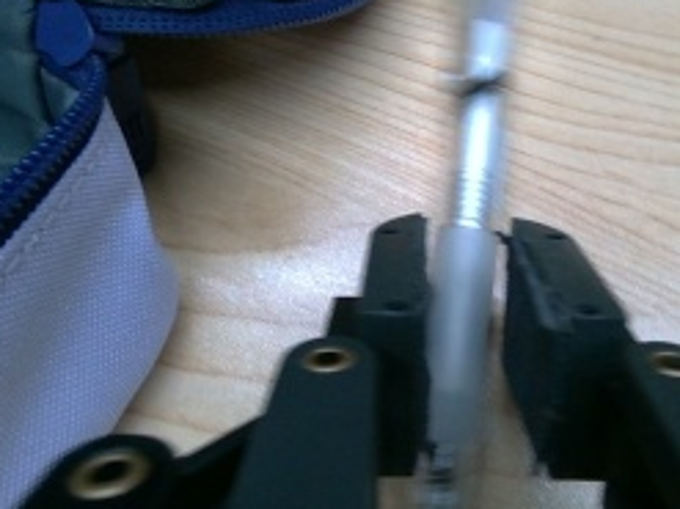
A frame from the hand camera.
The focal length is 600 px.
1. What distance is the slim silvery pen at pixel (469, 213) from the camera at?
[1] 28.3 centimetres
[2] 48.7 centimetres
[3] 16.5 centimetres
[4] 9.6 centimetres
4
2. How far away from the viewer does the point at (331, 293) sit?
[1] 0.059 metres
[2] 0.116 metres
2
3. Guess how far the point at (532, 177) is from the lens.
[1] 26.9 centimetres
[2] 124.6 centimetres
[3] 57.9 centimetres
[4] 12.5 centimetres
4
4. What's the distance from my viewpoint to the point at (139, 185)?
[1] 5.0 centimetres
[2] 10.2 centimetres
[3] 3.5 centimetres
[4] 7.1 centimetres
2
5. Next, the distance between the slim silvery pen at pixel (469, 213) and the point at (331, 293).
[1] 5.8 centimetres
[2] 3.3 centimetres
2
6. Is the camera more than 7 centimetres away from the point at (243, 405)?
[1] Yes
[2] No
1
